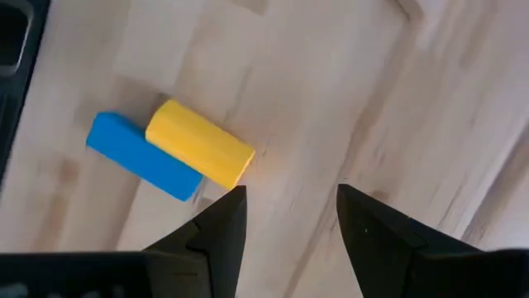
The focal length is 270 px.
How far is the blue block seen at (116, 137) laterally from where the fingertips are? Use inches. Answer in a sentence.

The side-to-side move that centers the gripper on the blue block is 4in to the left.

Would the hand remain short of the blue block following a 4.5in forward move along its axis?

No.

